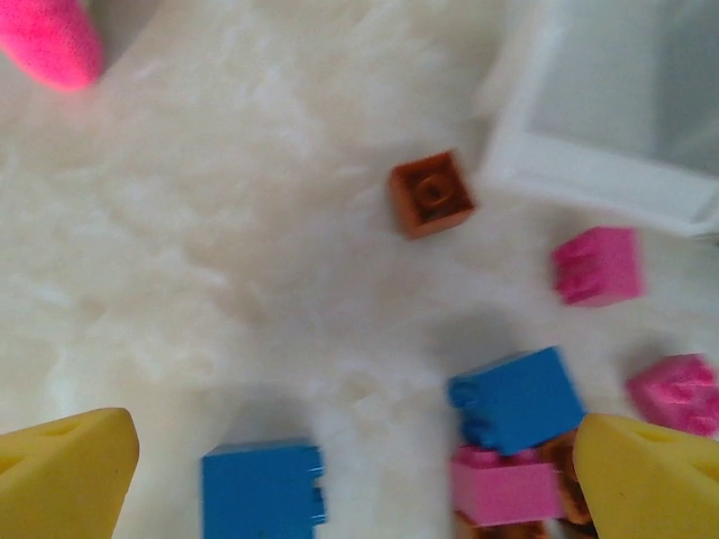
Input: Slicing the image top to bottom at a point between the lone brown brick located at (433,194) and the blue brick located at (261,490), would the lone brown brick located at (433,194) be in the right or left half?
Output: right
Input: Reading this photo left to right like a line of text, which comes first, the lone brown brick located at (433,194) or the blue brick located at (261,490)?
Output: the blue brick
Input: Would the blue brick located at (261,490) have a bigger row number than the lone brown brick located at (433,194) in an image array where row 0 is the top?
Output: yes
